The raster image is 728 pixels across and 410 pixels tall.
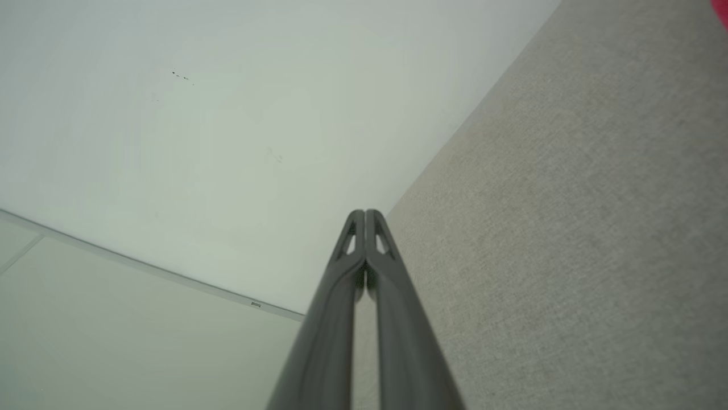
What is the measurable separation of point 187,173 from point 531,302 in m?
0.818

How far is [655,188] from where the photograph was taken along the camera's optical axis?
14.6 centimetres

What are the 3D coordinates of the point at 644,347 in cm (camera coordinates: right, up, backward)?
(13.5, -7.0, -12.7)

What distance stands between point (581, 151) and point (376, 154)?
18.80 inches

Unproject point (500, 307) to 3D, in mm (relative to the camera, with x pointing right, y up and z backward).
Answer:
(103, -79, -207)

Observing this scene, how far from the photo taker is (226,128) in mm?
652

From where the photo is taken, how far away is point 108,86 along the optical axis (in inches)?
23.91

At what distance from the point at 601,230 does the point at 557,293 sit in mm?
47

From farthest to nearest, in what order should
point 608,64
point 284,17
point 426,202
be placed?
point 284,17 → point 426,202 → point 608,64

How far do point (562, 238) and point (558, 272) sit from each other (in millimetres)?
23

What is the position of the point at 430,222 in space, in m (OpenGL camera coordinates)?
(0.086, -0.027, -0.356)

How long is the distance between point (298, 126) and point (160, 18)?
1.065 ft

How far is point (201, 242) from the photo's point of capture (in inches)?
35.85

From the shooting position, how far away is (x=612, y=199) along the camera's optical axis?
16.5cm

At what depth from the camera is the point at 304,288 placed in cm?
101.3

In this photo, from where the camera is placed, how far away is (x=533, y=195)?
22.1 centimetres

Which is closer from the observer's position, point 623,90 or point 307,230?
point 623,90

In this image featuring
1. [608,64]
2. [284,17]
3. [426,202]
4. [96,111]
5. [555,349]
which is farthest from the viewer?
[96,111]

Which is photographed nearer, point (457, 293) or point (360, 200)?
point (457, 293)

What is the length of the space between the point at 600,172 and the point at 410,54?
433 millimetres

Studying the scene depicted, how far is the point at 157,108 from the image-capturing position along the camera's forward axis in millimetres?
633

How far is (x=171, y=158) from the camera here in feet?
2.349

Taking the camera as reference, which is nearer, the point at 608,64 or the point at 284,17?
the point at 608,64
